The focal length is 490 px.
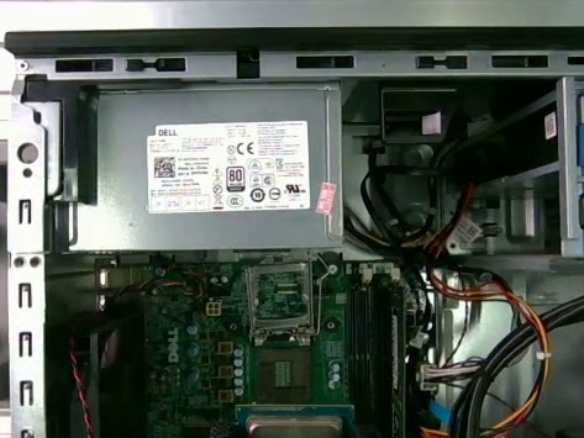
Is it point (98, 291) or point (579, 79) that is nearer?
point (579, 79)

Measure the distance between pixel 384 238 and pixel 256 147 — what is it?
16.8cm

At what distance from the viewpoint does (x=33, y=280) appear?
212 mm

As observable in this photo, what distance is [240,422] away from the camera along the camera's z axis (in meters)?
0.148

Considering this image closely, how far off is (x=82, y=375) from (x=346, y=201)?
0.768ft

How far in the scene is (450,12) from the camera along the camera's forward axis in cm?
41.7

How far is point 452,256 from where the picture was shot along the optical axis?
368 millimetres

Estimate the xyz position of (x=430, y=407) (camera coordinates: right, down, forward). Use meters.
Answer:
(0.099, 0.136, 0.347)

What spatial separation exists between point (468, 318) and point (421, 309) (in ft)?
0.132

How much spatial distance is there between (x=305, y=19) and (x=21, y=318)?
31.6 centimetres

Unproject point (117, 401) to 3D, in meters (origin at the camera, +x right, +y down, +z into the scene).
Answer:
(-0.096, 0.101, 0.259)

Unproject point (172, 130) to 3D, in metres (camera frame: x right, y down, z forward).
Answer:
(-0.058, -0.043, 0.236)

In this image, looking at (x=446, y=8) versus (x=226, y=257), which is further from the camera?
(x=446, y=8)

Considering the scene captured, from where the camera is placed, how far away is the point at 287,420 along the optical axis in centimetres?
14.7

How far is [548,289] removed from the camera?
13.43 inches

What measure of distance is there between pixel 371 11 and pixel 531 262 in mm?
251

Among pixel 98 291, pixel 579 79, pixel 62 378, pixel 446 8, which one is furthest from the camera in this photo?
pixel 446 8

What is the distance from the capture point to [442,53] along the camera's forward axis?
0.235 m

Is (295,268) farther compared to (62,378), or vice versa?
(295,268)

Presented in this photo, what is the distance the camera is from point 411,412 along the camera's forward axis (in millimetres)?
348

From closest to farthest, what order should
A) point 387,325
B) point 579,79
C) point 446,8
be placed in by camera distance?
point 579,79 → point 387,325 → point 446,8

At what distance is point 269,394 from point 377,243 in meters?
0.141

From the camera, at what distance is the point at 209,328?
0.367 m
